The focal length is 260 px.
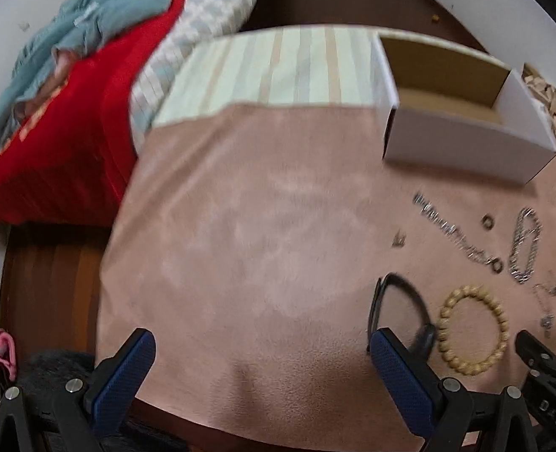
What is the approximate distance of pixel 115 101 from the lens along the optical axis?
0.27 meters

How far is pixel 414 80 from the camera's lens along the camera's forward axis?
0.23m

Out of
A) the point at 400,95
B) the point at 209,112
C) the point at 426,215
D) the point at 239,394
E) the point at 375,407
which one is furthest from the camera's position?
the point at 209,112

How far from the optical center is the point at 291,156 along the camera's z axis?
0.23 meters

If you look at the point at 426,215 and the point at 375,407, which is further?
the point at 426,215

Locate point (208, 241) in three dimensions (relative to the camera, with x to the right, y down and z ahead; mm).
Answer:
(-59, 13, 213)

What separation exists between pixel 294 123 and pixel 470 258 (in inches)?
7.95

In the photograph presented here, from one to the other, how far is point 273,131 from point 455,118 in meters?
0.17

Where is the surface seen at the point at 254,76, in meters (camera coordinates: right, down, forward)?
(-0.026, -0.187, 0.282)

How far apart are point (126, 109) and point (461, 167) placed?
0.39m

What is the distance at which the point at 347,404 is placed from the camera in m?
0.15

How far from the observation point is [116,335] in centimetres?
19.6

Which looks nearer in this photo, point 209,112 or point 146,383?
point 146,383

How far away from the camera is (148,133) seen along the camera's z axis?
29.8 centimetres

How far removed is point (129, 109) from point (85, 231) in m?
0.79

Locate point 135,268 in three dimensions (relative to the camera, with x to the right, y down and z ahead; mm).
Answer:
(-136, 38, 218)

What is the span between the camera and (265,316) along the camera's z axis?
0.601 feet

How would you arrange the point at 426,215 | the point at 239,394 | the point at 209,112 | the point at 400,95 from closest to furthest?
the point at 239,394 < the point at 426,215 < the point at 400,95 < the point at 209,112

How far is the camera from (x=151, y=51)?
1.018 feet

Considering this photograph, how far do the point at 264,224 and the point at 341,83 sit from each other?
0.19 meters

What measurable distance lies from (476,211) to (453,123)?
0.08 metres

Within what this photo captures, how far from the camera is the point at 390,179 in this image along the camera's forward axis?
0.669ft
